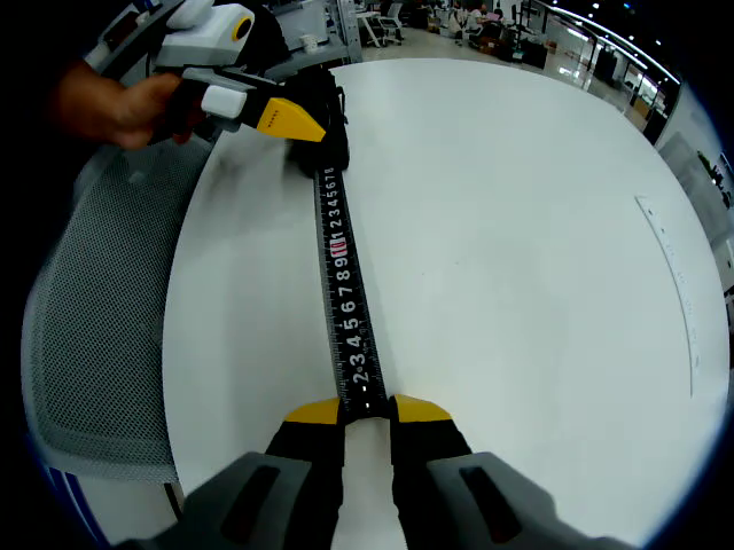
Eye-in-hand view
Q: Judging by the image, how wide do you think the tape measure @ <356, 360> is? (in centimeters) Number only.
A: 2.3
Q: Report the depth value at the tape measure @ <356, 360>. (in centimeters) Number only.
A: 12.0
